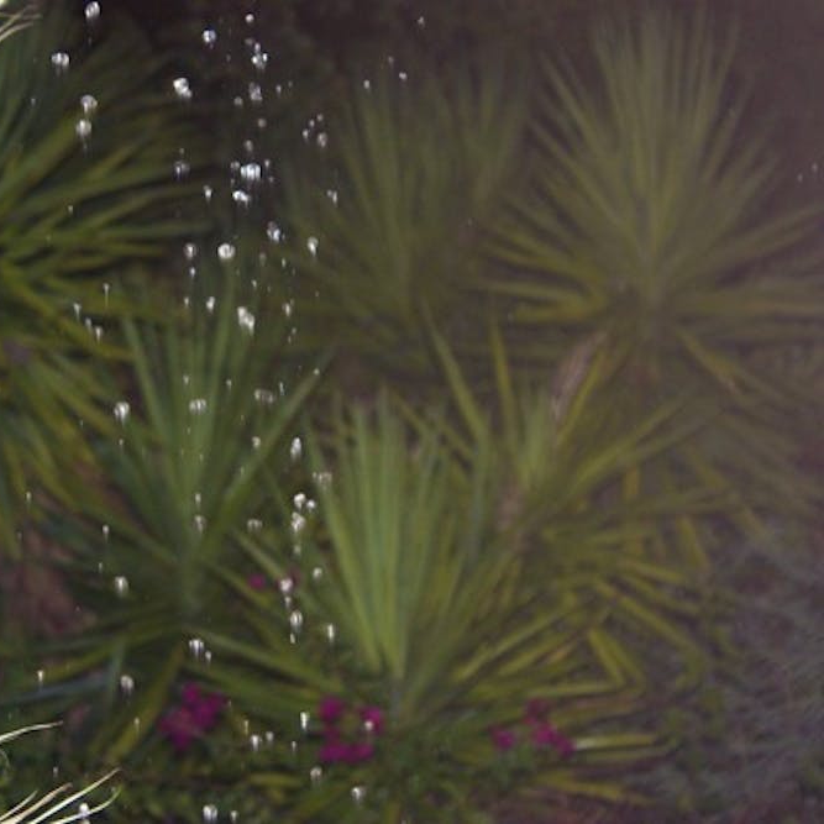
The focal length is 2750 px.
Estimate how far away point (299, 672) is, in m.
4.477
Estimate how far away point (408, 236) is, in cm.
440.0
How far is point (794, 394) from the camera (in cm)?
429.4
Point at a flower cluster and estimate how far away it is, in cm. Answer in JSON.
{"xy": [535, 733], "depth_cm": 441.3}
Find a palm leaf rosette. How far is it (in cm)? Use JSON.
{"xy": [169, 524], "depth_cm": 452.2}
